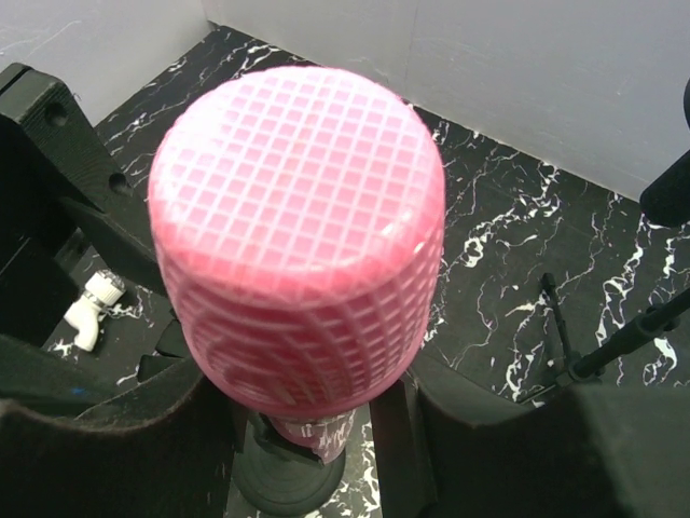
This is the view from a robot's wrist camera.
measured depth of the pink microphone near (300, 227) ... 5.7 centimetres.
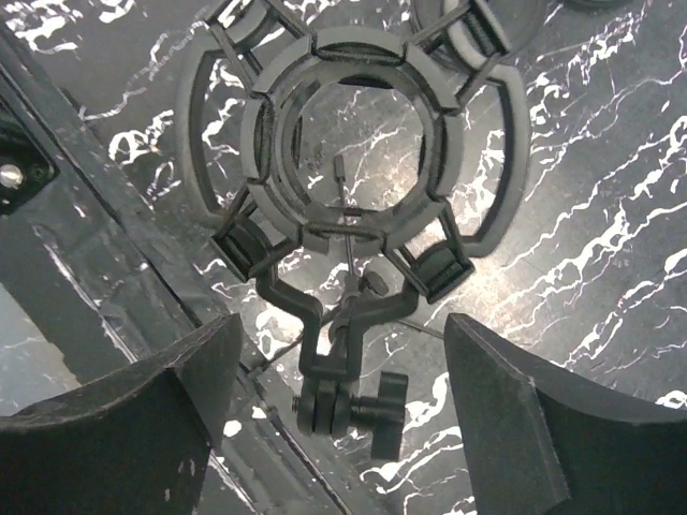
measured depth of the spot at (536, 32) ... 39.3 centimetres.
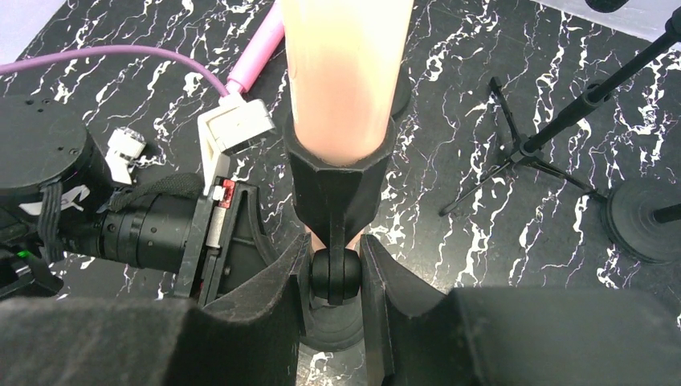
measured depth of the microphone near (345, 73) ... 8.8 centimetres.
